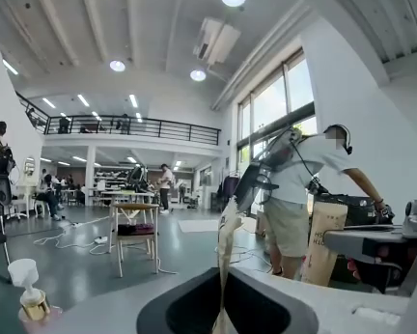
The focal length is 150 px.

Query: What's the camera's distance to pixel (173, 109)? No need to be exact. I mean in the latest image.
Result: 19 ft
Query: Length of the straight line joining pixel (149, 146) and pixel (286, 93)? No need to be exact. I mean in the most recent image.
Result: 15 ft
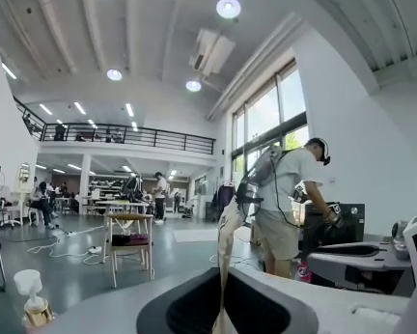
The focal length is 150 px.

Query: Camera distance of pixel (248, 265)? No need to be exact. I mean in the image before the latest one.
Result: 4 ft
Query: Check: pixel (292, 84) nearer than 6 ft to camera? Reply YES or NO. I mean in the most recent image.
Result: NO
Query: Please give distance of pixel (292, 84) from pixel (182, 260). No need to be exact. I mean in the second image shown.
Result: 14 ft
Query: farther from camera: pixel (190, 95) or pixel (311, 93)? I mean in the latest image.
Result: Pixel (190, 95)
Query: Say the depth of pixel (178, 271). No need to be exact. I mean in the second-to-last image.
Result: 4 ft
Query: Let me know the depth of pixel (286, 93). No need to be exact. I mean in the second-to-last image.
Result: 10 ft
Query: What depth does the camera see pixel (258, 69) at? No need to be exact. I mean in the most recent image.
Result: 12 ft
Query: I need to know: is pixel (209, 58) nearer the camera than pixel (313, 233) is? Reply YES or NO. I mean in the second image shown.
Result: NO
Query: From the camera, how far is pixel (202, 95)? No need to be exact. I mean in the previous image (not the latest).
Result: 20 ft
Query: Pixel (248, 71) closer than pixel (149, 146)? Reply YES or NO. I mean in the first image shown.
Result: YES
